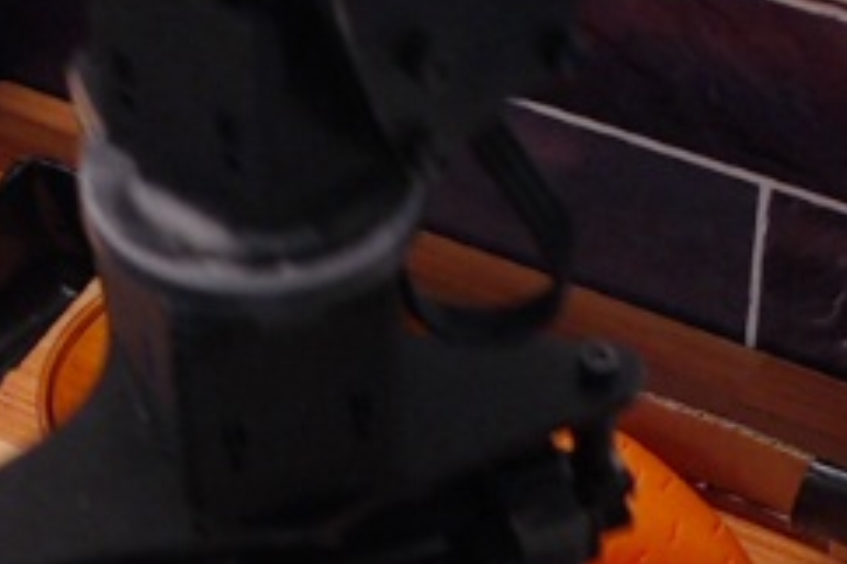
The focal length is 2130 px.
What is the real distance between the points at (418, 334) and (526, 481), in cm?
2.5
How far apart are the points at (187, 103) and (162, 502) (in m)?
0.061
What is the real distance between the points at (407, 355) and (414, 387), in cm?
0.7
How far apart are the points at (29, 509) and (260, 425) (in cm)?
3.4
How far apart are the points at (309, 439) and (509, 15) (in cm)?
6.0
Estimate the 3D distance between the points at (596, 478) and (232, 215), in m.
0.084
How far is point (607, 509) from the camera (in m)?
0.305
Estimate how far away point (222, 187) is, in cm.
23.4
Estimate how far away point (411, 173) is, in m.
0.247
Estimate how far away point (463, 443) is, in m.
0.280
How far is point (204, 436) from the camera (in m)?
0.257
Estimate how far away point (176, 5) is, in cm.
22.0
